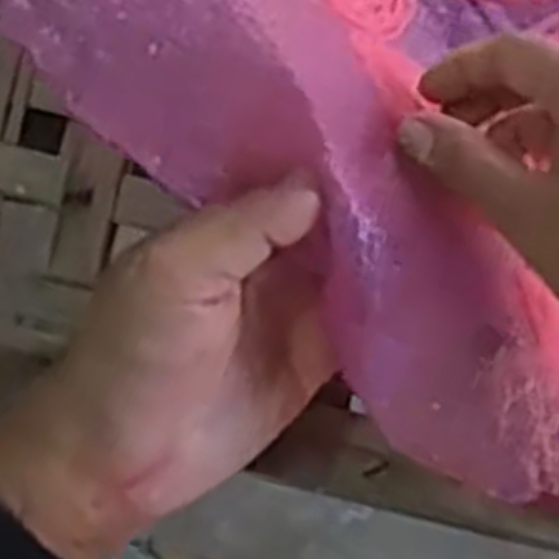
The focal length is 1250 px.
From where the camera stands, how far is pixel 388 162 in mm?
383

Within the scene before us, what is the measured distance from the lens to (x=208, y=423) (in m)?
0.380

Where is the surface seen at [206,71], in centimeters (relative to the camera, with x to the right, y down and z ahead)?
(-2.1, -6.1, 36.5)

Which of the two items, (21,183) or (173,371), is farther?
(21,183)

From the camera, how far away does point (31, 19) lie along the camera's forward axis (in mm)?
369

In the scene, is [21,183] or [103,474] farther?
[21,183]

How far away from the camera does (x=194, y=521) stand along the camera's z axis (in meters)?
1.339

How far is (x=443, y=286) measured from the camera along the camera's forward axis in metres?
0.381

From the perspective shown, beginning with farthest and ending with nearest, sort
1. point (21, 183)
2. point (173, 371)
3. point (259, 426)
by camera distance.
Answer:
point (21, 183), point (259, 426), point (173, 371)

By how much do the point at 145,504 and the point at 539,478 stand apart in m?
0.117

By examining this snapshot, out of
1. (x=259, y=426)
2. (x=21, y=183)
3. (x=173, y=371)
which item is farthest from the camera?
(x=21, y=183)

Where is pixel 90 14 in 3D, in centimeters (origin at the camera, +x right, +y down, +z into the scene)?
(-5.5, -7.7, 36.7)

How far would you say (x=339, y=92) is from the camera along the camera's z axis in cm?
37.8

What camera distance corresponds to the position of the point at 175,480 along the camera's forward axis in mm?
378

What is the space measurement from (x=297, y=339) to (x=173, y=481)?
0.191 feet

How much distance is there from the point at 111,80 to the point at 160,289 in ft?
0.212

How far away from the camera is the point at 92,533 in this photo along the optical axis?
0.377 m

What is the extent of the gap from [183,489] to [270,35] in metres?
0.137

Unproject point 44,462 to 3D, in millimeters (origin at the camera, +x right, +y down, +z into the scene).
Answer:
(-67, 52, 370)

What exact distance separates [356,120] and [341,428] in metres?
0.111

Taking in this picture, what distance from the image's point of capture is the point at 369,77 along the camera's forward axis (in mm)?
400
